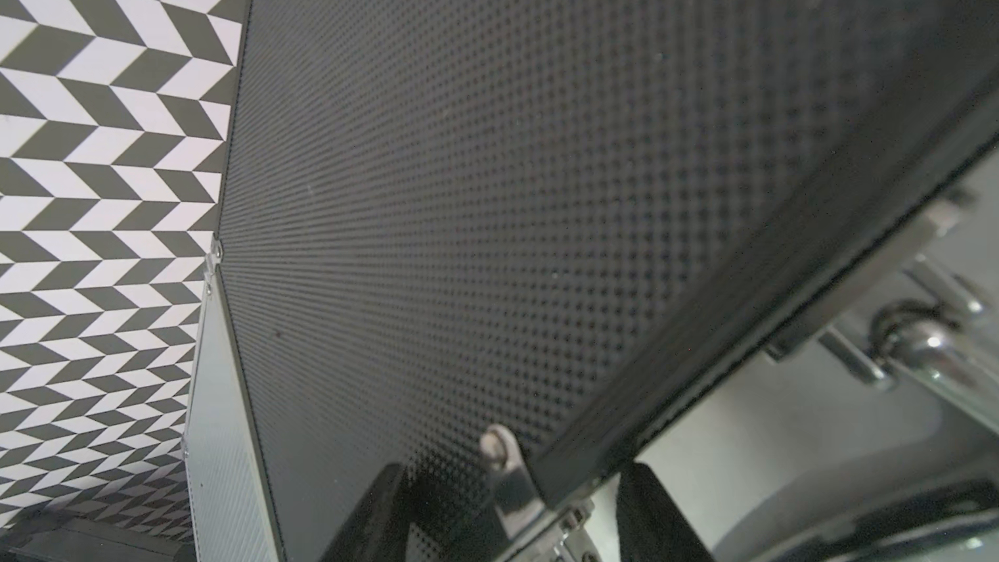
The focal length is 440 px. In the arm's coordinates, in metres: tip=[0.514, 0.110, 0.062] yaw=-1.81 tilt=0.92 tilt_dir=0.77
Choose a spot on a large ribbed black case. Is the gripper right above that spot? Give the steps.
Large ribbed black case: at (629, 56)
Going straight down, the gripper lands at: (472, 472)
Offset right in the image: about 0.039 m
Offset up in the image: about 0.072 m
Image right, in the arm's axes = (cos(yaw), sin(yaw)) = (cos(-1.81), sin(-1.81)) = (-0.237, -0.972)
Image up, in the arm's axes = (-sin(yaw), cos(yaw)) = (0.972, -0.237)
Move = offset right * image right + offset up * image up = 0.039 * (-0.237, -0.972) + 0.072 * (0.972, -0.237) = (0.061, -0.055) m
New position = tip + move = (0.514, 0.110) + (0.061, -0.055) = (0.575, 0.055) m
Length of the move = sqrt(0.061^2 + (-0.055)^2) = 0.082 m
Lined up (within 0.02 m)? 0.082 >= 0.02, so no
